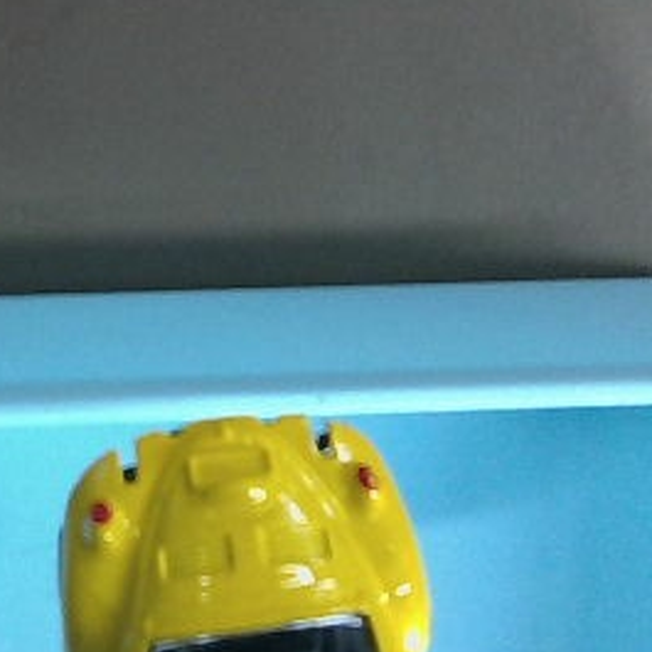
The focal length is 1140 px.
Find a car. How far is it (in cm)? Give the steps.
Location: (242, 569)
Opposite edges: (65, 637), (429, 634)
Span in pixels = sqrt((429 - 65)^2 + (637 - 634)^2) = 364 px
Actual span: about 4.3 cm
Depth = focal length * actual span / span in pixels = 1140 * 4.3 / 364 = 13.5 cm
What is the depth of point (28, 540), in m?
0.306
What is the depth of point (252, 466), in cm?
13.7
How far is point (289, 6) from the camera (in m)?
0.280
